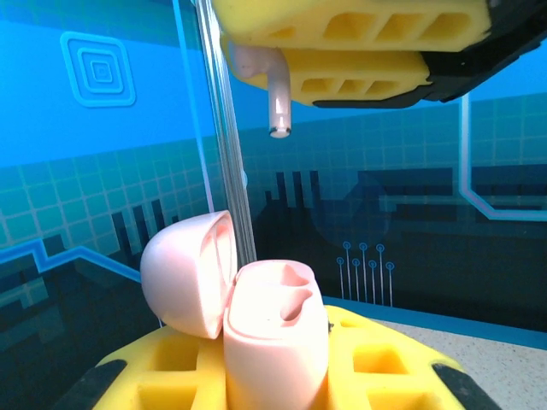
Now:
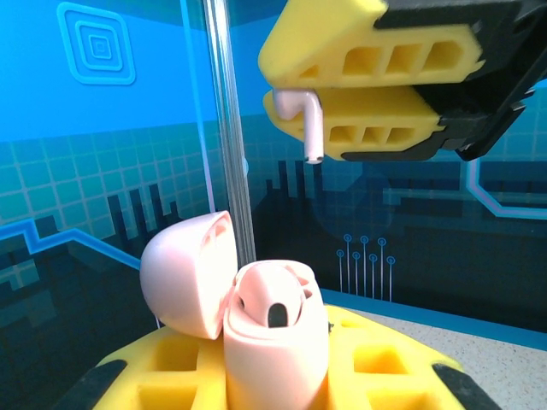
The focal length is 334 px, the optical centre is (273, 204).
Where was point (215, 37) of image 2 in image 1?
[211, 56]
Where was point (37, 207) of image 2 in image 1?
[45, 227]
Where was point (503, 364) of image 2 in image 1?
[503, 364]
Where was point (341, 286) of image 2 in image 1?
[342, 293]
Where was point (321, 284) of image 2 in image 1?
[323, 289]
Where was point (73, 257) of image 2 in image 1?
[80, 274]
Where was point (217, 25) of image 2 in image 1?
[212, 44]
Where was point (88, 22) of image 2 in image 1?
[89, 49]
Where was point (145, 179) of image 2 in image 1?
[148, 196]
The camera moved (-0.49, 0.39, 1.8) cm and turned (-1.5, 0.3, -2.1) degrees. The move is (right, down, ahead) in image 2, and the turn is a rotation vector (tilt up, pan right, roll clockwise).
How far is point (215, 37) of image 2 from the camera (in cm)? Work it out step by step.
In image 1: (211, 56)
Lens distortion: small
Corrected for the turn = (211, 56) rotated by (1.5, -0.3, 2.1) degrees = (214, 43)
Disparity in y = 43 - 37 = 6 px, too small to triangulate
Estimated depth ≈ 72.0 cm
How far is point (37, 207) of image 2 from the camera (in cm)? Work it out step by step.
In image 1: (45, 227)
Lens distortion: small
Corrected for the turn = (45, 227) rotated by (1.5, -0.3, 2.1) degrees = (42, 210)
Disparity in x = 42 - 37 = 5 px, too small to triangulate
Estimated depth ≈ 46.8 cm
